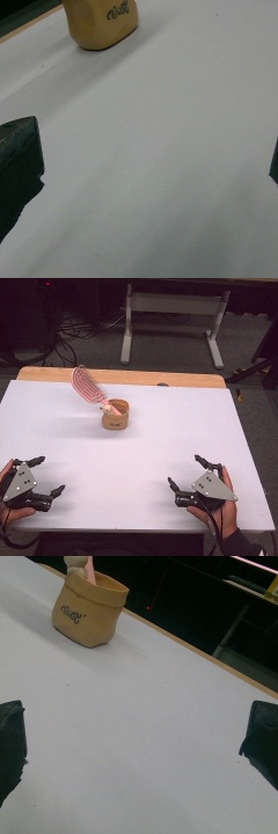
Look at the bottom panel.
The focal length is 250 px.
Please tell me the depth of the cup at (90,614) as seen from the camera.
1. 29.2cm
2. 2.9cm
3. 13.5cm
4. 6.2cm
1
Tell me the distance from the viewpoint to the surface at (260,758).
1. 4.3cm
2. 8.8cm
2
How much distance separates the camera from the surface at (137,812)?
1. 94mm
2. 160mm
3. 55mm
2
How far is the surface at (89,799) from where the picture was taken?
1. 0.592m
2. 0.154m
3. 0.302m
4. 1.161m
2
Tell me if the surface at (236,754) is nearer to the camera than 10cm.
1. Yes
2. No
2
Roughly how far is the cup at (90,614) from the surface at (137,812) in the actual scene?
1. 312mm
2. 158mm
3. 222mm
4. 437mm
3
